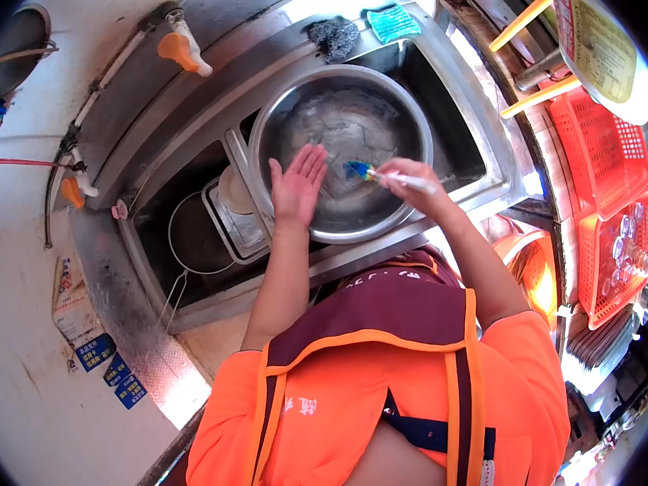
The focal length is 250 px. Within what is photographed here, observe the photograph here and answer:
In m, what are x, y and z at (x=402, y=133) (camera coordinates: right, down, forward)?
(0.154, -0.212, 0.434)

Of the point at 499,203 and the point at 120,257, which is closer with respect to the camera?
the point at 499,203

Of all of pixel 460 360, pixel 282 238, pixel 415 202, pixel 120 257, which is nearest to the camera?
pixel 460 360

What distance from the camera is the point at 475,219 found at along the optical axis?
48.12 inches

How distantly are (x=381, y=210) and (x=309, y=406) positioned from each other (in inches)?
15.61

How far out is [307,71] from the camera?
405 millimetres

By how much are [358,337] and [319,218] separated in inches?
14.84

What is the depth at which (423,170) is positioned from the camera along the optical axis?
1.108 ft

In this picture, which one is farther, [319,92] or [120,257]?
[120,257]

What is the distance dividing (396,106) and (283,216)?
297 millimetres

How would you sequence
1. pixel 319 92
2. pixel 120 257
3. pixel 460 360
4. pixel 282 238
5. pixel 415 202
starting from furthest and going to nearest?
pixel 120 257
pixel 319 92
pixel 282 238
pixel 415 202
pixel 460 360

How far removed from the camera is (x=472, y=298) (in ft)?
0.70

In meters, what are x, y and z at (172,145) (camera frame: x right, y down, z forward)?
(-0.364, -0.240, 0.488)

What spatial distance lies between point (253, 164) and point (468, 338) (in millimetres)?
460

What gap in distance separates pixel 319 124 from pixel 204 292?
690mm

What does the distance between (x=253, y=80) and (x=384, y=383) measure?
56.2cm

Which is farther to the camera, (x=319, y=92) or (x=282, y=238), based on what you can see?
(x=319, y=92)

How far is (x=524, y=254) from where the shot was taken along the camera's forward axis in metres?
0.65

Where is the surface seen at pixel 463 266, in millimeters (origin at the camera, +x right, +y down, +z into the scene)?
(199, 32, 313)

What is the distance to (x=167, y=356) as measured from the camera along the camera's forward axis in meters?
0.60

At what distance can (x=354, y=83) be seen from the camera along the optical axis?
0.41 metres

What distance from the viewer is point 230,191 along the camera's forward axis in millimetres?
652

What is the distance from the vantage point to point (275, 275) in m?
0.37
